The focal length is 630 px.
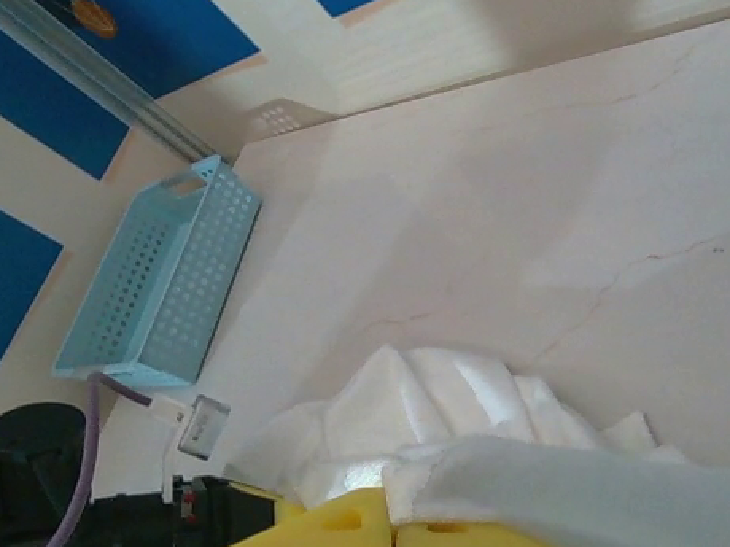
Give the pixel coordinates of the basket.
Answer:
(163,282)

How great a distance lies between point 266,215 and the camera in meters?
0.820

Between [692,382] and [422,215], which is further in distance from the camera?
[422,215]

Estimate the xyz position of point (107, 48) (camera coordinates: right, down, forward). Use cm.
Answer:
(-34.6, -30.2, 86.1)

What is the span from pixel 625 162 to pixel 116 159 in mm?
716

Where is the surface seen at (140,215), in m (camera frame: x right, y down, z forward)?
(-0.320, -0.082, 0.908)

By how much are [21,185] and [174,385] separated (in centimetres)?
34.3

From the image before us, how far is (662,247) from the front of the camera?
439mm

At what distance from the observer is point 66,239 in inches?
33.99

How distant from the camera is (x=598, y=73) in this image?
56.9 centimetres

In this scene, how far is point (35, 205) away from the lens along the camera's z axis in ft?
2.749

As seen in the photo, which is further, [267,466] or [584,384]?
[267,466]

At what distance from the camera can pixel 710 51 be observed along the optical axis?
0.501 m

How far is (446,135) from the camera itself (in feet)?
2.183

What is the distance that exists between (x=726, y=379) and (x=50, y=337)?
791 millimetres

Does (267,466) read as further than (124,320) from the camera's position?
No

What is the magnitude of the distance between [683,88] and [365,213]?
1.081 ft

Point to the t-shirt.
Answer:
(648, 520)

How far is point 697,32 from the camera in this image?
51.9cm
